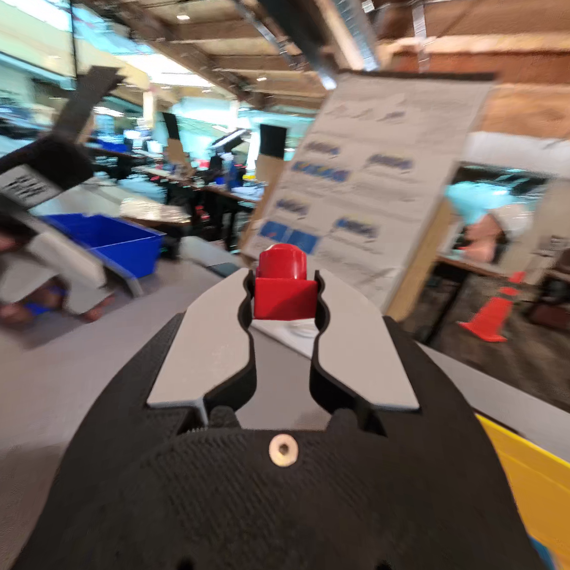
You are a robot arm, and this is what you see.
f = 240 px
### Looking at this photo, what's the depth of the spot at pixel (444, 349)?
2.02 m

### Looking at this photo, what's the depth of the spot at pixel (118, 19)?
4.25 m

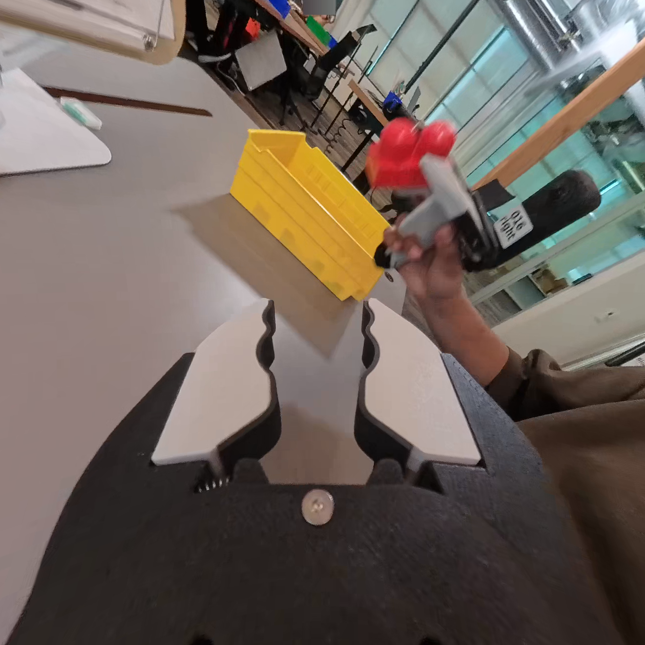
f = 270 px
### Looking at this photo, what's the depth of the spot at pixel (632, 131)?
3.52 m

### Looking at this photo, what's the depth of the spot at pixel (626, 237)?
3.81 m

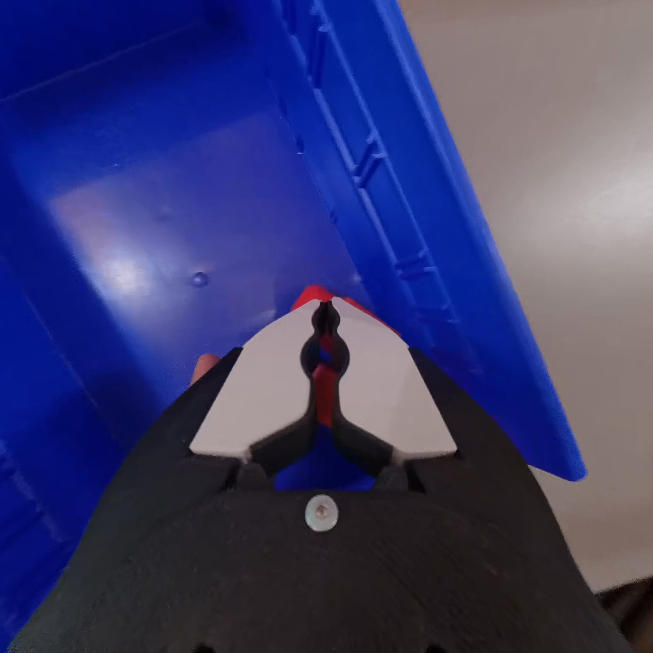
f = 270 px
### Looking at this photo, what's the depth of the spot at pixel (568, 428)?
0.09 m

### Looking at this photo, what's the depth of the spot at pixel (152, 111)?
0.16 m

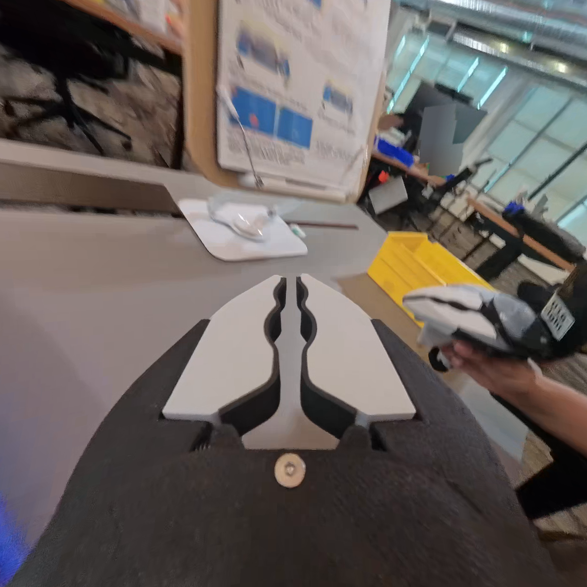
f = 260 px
### Looking at this photo, what's the depth of the spot at pixel (362, 129)?
0.43 m

### Looking at this photo, what's the depth of the spot at pixel (97, 379)?
0.22 m

